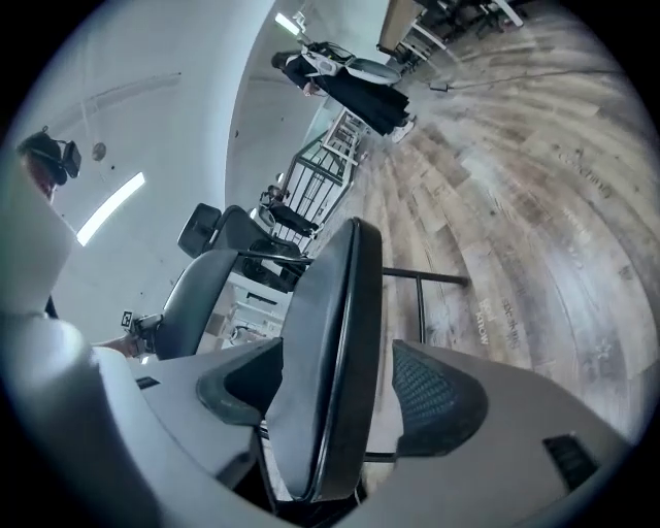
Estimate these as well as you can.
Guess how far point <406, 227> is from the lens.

The camera is 74.2 cm from point <406, 227>.

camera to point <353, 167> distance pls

Around 276.3 cm.

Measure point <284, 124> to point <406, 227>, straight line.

Looks like 661.6 cm.

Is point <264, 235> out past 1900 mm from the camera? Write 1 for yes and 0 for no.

0

